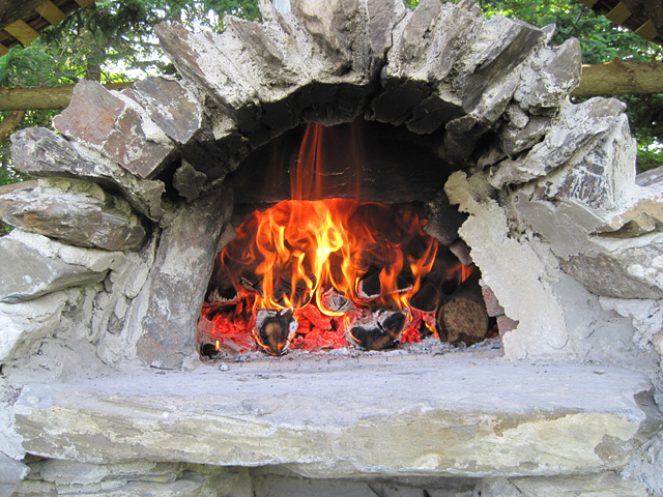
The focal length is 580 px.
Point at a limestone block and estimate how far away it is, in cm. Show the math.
Pixel: (502, 278)
Edge pixels: (457, 172), (556, 356)
Size in pixels = sqrt((556 - 457)**2 + (356 - 172)**2) = 209 px
Actual size ~ 40.3 cm
Depth = focal length * actual size / size in pixels = 580 * 40.3 / 209 = 111.8 cm
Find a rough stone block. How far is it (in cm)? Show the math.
Pixel: (180, 281)
Edge pixels: (153, 366), (209, 196)
Size in pixels = sqrt((209 - 153)**2 + (366 - 196)**2) = 179 px
Actual size ~ 35.0 cm
Depth = focal length * actual size / size in pixels = 580 * 35.0 / 179 = 113.4 cm
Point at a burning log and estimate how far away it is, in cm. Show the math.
Pixel: (464, 314)
Edge pixels: (455, 344), (476, 270)
Size in pixels = sqrt((476 - 455)**2 + (344 - 270)**2) = 77 px
Actual size ~ 17.4 cm
Depth = focal length * actual size / size in pixels = 580 * 17.4 / 77 = 131.1 cm
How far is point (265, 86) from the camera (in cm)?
97.2
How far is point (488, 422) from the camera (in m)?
0.819
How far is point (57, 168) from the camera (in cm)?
94.3
